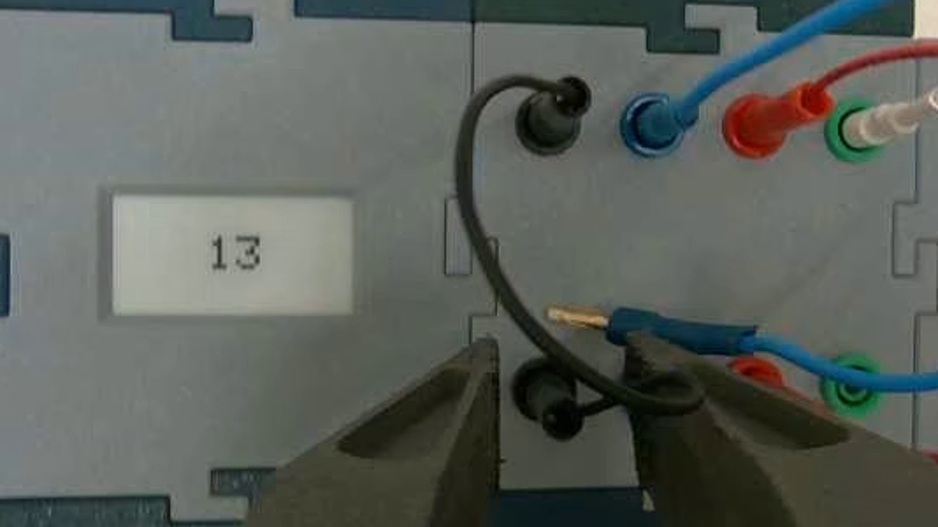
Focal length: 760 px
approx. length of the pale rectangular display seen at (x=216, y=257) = 1.9 in.
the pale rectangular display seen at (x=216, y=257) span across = 1.0 in.
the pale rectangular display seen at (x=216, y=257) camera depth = 6.2 in.
